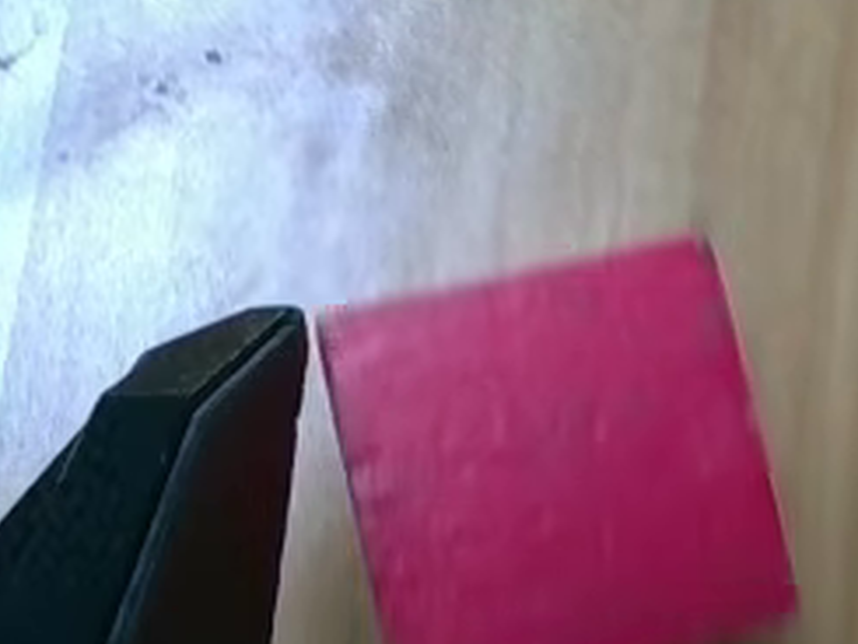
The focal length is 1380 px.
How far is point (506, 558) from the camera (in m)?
0.12
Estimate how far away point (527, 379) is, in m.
0.12
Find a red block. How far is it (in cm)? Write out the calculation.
Position in the image: (555, 474)
Edge pixels: (354, 521), (762, 434)
Size in pixels = sqrt((762 - 354)^2 + (521 - 434)^2) = 417 px
Actual size ≈ 3.8 cm
Distance from the camera = focal length * actual size / size in pixels = 1380 * 3.8 / 417 = 12.6 cm
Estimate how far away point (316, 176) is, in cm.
16.5
